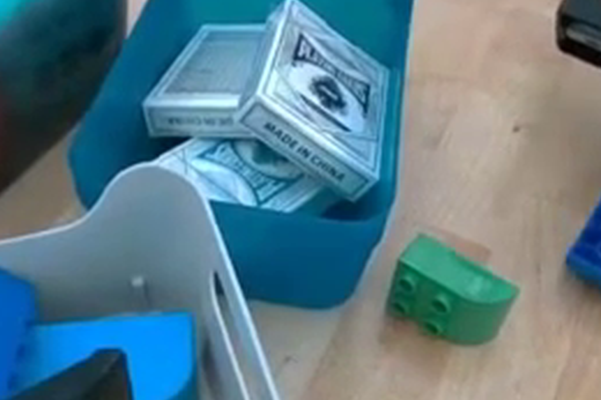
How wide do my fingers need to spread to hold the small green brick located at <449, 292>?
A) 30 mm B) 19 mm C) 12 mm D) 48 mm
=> D
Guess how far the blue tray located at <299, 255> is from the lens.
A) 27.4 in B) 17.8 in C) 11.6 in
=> C
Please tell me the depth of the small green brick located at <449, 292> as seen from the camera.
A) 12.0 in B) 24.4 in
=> A
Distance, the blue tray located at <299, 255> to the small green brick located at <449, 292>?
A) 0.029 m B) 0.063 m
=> B
